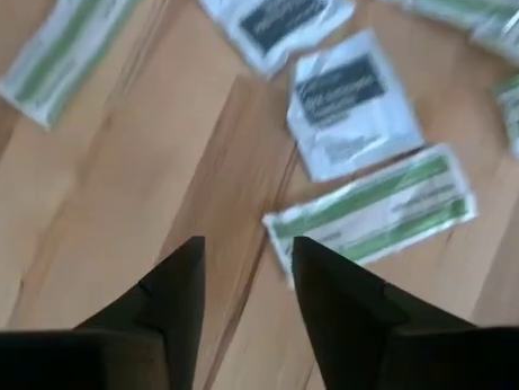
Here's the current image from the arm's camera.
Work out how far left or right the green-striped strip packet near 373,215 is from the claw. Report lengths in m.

0.055 meters right.

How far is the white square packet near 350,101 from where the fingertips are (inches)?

~3.5 inches.

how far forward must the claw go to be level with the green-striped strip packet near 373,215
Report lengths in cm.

~4.6 centimeters.

